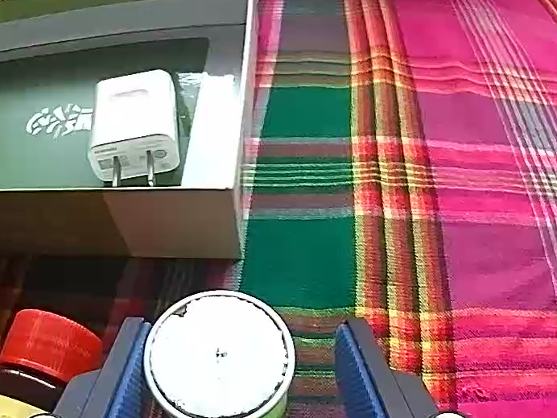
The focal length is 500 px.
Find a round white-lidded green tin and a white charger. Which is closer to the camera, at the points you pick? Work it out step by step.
Round white-lidded green tin: at (220, 368), depth ≈ 10.6 cm
White charger: at (137, 126), depth ≈ 17.4 cm
Depths: 10.6 < 17.4
Closer to the camera: round white-lidded green tin
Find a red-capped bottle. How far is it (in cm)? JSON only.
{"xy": [35, 368], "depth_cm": 11.1}
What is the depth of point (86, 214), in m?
0.145
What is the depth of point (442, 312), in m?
0.139
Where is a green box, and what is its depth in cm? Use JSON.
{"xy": [2, 223], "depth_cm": 15.3}
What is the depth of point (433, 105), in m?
0.202
